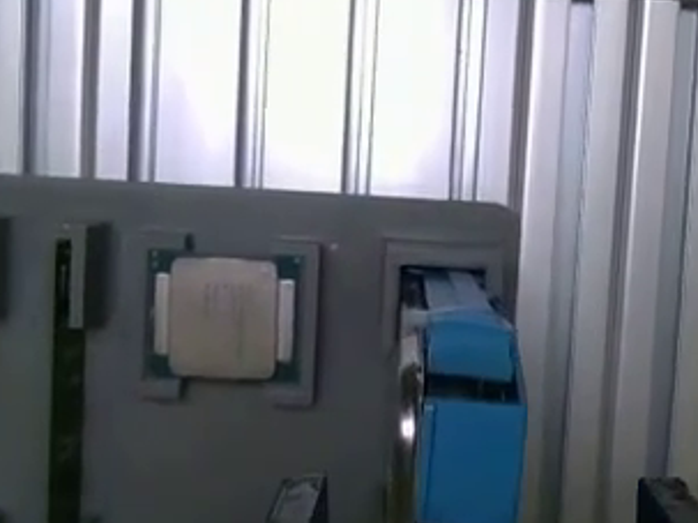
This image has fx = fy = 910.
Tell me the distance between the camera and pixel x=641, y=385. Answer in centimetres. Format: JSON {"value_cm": 33.3}
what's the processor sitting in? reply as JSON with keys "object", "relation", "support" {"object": "processor", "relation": "in", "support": "grey holder"}
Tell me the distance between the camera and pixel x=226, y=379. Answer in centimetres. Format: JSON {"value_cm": 32.1}
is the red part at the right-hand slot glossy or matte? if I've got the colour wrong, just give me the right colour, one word Blue
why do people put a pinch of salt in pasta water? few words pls To season the pasta
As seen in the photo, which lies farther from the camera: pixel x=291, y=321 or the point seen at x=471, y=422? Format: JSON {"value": "pixel x=291, y=321"}
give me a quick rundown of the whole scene A dark grey fixture holds a square metal-topped processor on a green board, with a thin dark green strip in a slot to its left. On the right, a blue part with a shiny metal side sits at another slot. Behind it all is a ribbed, silvery surface that's very bright near the top.
